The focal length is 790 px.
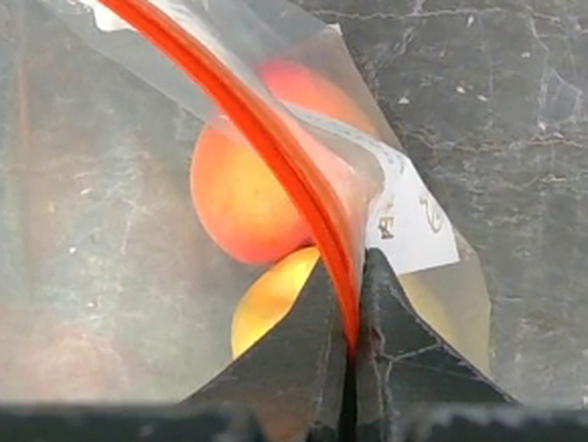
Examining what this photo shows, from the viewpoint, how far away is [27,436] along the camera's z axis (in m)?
0.04

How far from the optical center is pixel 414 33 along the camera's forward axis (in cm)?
35.6

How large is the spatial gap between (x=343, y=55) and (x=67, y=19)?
0.13 m

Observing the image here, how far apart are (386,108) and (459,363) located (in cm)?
27.5

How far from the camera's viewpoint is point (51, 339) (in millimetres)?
372

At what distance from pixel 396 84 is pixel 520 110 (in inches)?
2.27

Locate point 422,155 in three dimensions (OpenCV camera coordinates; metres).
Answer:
(0.059, -0.030, 0.356)

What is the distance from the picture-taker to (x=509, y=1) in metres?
0.35

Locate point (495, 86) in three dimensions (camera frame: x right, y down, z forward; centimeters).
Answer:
(9.2, -6.2, 35.2)

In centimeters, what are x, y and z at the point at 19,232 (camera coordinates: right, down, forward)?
(-12.4, 0.4, 37.3)

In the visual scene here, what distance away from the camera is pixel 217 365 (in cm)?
36.5

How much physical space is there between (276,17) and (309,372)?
29.2 cm

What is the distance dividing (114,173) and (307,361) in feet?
0.95

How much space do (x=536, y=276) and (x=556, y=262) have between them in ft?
0.04

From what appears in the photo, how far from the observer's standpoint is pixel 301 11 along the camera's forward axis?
0.36 metres

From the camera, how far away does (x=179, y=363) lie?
0.37m

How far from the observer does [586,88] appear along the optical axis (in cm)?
34.8

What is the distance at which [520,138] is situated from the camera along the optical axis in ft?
1.15
